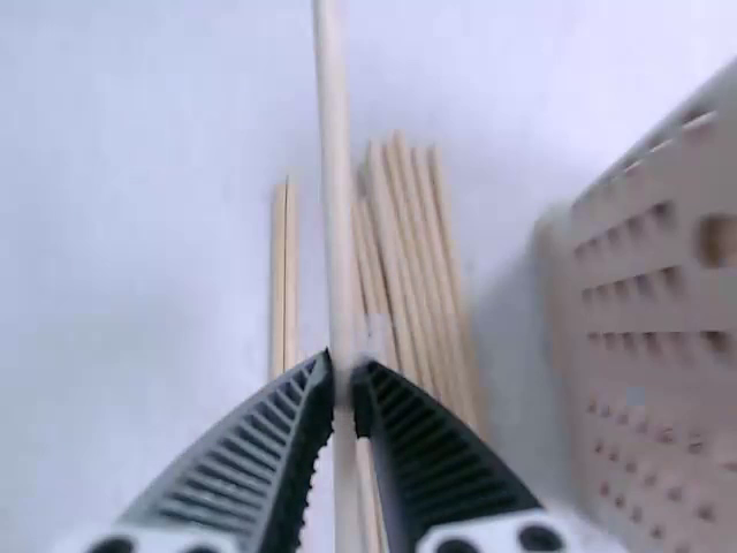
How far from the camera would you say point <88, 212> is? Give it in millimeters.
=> I'd estimate 258 mm.
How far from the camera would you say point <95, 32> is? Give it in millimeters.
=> I'd estimate 263 mm.
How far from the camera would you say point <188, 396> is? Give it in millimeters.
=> I'd estimate 245 mm.
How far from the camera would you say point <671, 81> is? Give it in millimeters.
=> I'd estimate 238 mm.
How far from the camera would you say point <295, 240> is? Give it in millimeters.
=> I'd estimate 247 mm.
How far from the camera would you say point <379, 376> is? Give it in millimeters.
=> I'd estimate 126 mm.
